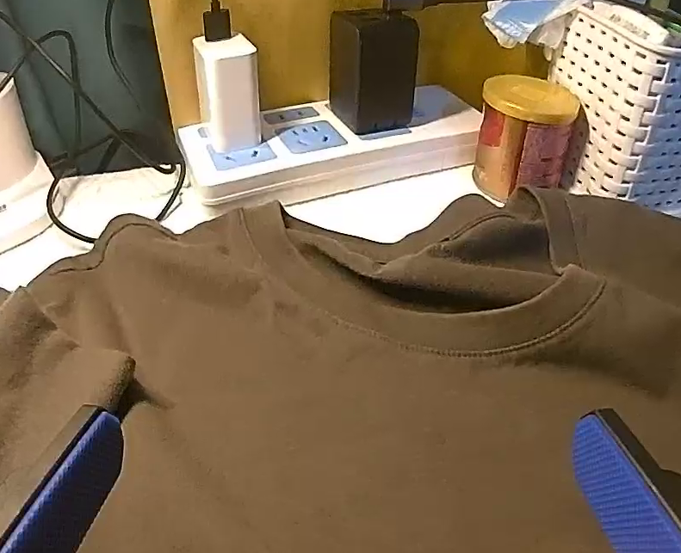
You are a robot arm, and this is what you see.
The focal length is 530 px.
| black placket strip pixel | Not in this picture |
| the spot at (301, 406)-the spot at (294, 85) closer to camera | The spot at (301, 406) |
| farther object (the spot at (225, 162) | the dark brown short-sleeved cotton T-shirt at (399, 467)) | The spot at (225, 162) |
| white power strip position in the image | (329, 157) |
